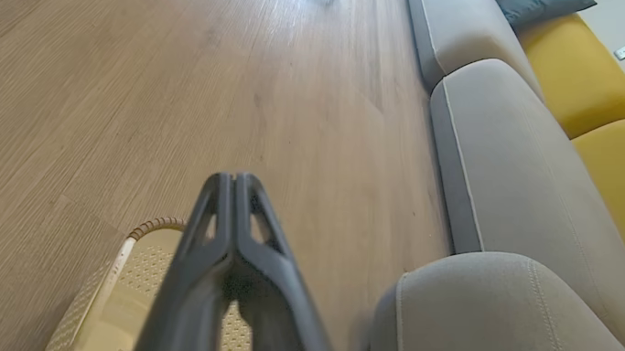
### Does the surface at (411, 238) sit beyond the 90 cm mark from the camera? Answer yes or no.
yes

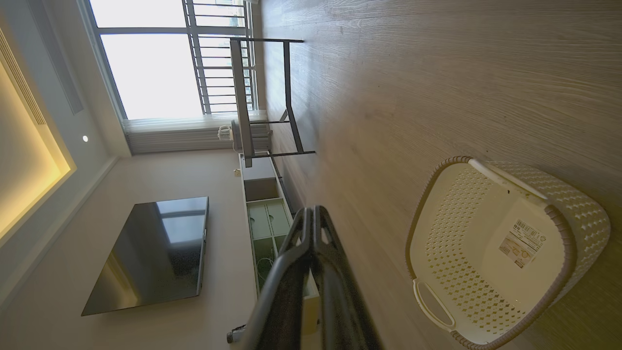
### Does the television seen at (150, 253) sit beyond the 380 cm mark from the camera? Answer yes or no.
no

